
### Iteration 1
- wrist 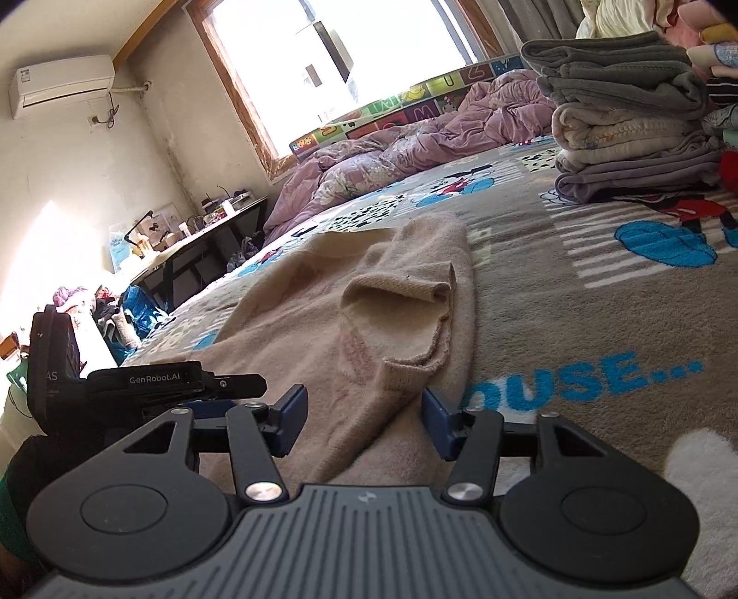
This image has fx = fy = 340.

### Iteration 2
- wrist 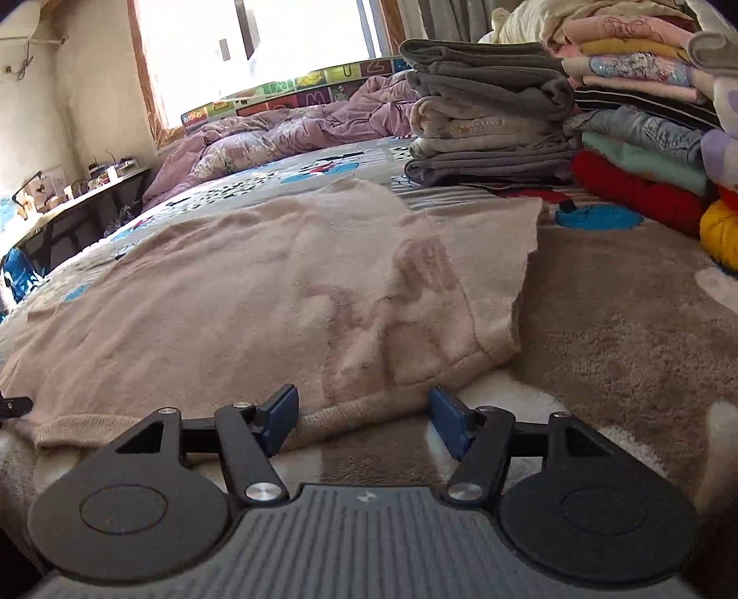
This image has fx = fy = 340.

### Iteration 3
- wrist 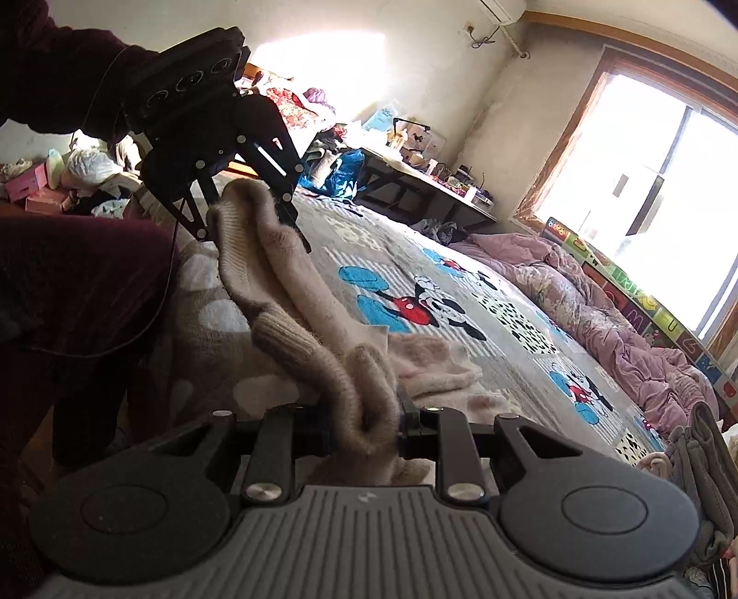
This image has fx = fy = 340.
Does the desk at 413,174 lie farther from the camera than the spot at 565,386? yes
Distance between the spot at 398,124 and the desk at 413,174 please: 59.7 centimetres
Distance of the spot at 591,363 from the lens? 114.7 centimetres
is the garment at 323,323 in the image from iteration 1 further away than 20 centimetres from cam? yes
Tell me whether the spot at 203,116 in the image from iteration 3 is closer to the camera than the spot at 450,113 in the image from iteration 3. yes
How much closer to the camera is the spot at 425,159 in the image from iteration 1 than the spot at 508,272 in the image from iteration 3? 26.5 centimetres
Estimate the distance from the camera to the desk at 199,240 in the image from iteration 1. 162.9 centimetres
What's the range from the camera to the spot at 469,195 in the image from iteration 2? 40.1 centimetres
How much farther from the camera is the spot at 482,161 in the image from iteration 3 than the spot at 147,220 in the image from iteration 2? 135.7 centimetres
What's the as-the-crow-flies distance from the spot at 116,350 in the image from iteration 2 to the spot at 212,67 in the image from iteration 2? 203.5 centimetres
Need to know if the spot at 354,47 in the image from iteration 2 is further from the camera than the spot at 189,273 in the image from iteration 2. yes
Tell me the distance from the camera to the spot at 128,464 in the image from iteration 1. 5.5 centimetres
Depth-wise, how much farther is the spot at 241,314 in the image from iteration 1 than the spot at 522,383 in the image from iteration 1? 29.1 centimetres
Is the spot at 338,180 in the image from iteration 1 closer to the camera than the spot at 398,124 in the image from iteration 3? yes
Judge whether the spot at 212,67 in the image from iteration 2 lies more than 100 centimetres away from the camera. yes
